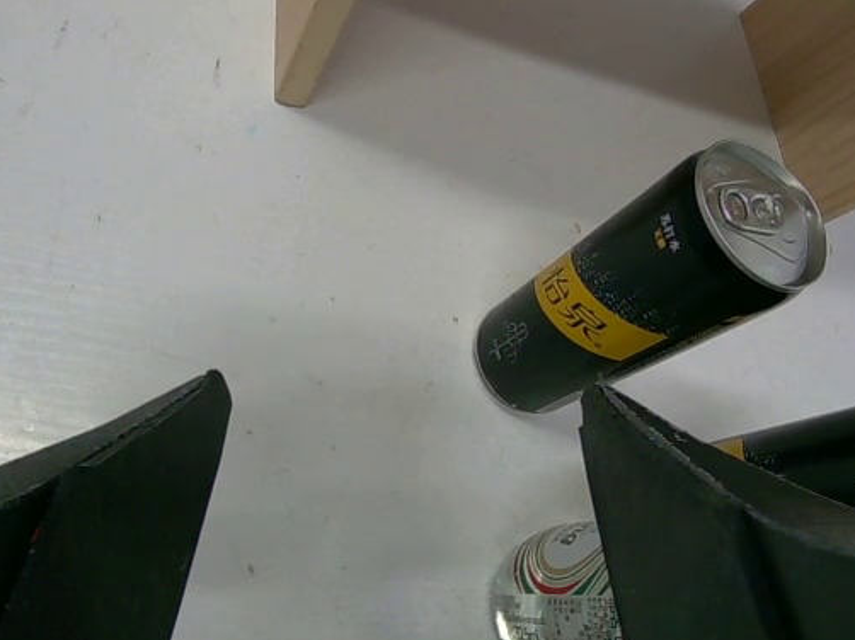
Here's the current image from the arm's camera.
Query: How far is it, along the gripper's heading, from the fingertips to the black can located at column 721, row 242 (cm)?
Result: The approach-axis offset between the TCP and the black can located at column 721, row 242 is 6.1 centimetres.
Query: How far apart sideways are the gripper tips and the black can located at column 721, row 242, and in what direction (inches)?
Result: Measured sideways from the fingers, the position of the black can located at column 721, row 242 is 3.6 inches right.
